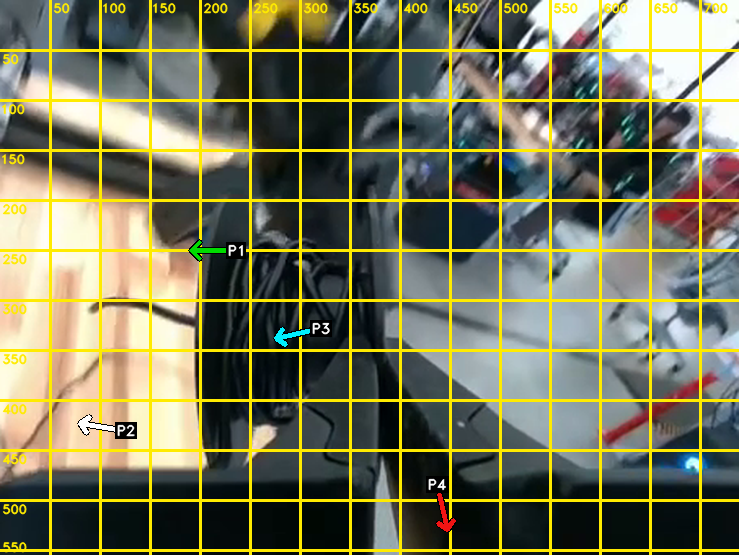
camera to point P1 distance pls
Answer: 23.3 inches, roughly.
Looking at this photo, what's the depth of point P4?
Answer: Looks like 2.5 inches.
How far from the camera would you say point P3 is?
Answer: Maybe 4.9 inches.
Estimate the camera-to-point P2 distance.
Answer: Roughly 15.0 inches from the viewpoint.
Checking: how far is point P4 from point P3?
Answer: It comes to 2.8 inches.
